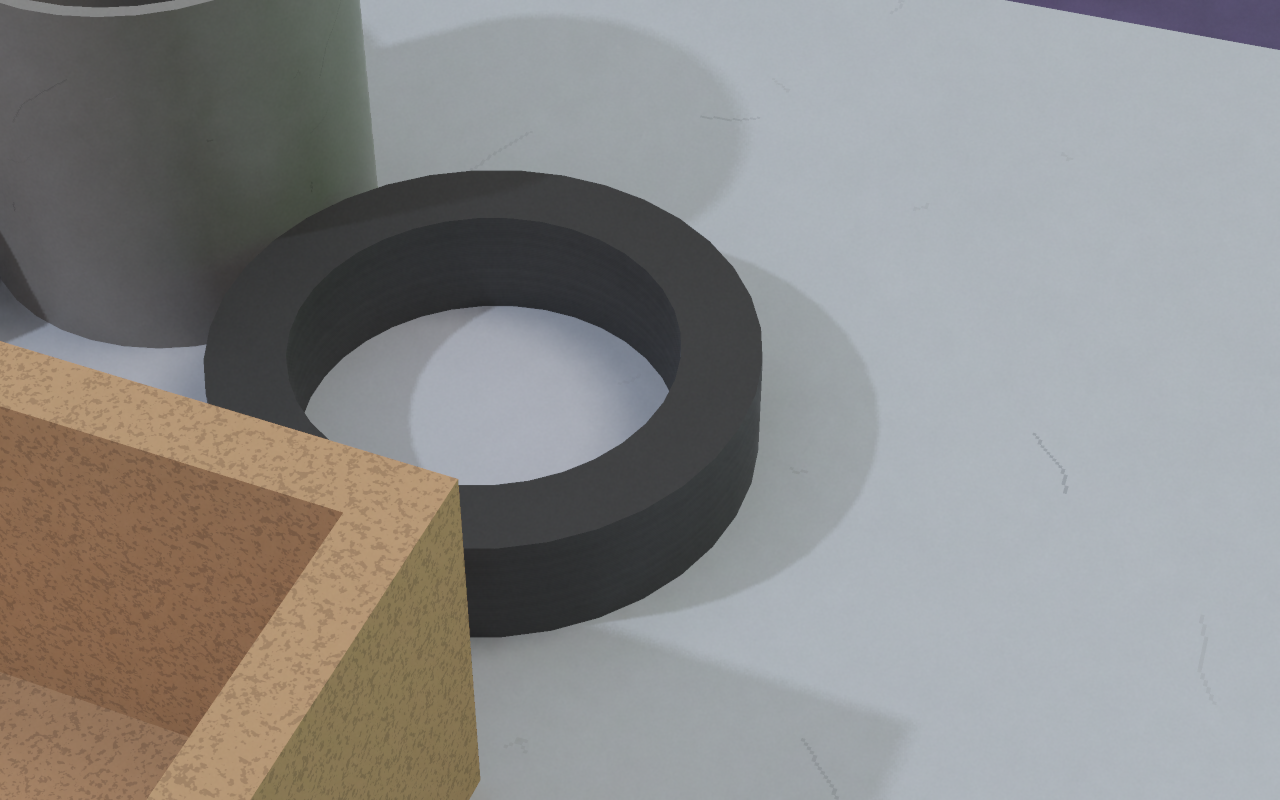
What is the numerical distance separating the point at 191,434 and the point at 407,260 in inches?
4.98

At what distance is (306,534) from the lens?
14.52 inches

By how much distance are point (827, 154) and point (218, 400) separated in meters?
0.163

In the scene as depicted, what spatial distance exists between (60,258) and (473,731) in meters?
0.146

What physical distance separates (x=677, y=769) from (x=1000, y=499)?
0.091 metres

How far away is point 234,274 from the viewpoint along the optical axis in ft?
1.605

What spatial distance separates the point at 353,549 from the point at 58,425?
5.5 centimetres

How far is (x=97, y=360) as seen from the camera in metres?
0.496

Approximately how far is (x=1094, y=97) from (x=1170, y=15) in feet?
4.809

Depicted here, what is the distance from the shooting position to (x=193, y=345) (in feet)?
1.635

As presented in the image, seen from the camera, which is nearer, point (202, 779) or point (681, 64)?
point (202, 779)

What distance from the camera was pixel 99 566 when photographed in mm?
397

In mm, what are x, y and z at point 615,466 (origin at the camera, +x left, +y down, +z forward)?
(4, 12, 440)

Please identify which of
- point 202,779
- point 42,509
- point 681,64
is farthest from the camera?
point 681,64

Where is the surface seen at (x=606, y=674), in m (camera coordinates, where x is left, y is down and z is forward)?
(0.006, 0.050, 0.436)

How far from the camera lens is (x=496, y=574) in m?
0.430

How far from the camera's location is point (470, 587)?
0.432 metres

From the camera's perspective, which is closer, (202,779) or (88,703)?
(202,779)

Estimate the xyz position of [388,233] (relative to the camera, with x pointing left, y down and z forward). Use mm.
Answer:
(51, -34, 488)

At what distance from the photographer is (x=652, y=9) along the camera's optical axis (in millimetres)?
586

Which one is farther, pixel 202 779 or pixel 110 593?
pixel 110 593

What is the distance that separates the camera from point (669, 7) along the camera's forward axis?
0.587m

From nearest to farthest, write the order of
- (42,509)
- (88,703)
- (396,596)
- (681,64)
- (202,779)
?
(202,779) → (396,596) → (42,509) → (88,703) → (681,64)
